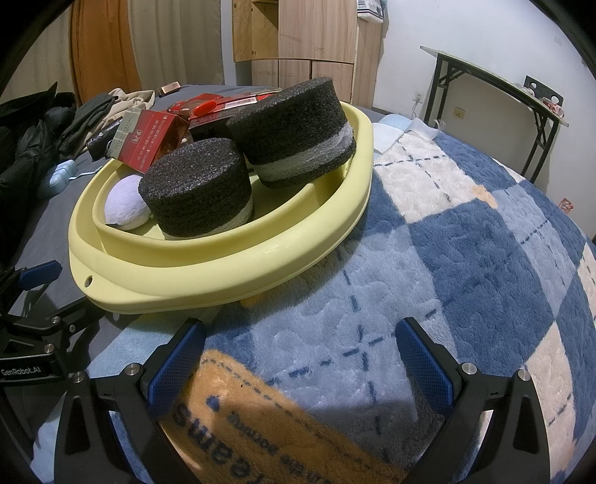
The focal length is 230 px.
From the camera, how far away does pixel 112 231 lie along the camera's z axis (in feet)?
0.367

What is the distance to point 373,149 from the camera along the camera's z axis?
0.141 metres

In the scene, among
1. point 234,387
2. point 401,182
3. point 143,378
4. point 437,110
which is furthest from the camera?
point 437,110

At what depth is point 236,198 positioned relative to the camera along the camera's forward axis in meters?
0.119

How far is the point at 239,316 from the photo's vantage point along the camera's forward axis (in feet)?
0.363

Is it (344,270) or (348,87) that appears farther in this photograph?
(348,87)

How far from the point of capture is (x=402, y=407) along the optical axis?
8.1cm

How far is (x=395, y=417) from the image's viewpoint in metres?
0.078

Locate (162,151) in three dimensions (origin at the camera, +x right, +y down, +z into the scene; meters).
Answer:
(-0.113, -0.084, 0.151)

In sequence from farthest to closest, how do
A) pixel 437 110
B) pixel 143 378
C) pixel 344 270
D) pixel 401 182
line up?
pixel 437 110, pixel 401 182, pixel 344 270, pixel 143 378

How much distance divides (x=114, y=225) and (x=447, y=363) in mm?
223

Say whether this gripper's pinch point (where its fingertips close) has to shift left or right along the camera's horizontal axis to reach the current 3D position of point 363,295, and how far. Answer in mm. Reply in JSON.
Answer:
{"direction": "right", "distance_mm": 31}

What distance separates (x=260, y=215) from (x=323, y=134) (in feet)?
0.208

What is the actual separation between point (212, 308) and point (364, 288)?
0.265ft

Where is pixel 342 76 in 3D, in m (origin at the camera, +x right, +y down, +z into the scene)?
(0.304, -1.302, 1.307)

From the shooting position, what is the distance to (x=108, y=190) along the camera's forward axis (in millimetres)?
159

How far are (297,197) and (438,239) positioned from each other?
0.316 ft

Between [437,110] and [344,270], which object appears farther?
[437,110]

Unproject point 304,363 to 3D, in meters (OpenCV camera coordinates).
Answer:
(0.001, 0.050, 0.097)

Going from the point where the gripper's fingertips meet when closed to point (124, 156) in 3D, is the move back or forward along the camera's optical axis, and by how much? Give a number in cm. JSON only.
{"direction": "forward", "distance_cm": 2.4}

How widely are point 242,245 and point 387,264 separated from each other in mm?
80

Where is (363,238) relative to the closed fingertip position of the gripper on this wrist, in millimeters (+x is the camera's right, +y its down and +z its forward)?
(37, -46, 8)

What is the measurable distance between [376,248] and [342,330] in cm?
5.4

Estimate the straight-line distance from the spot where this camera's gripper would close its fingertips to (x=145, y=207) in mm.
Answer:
141

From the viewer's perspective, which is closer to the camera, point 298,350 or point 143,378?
point 143,378

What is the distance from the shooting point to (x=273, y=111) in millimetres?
95

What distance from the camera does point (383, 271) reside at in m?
0.123
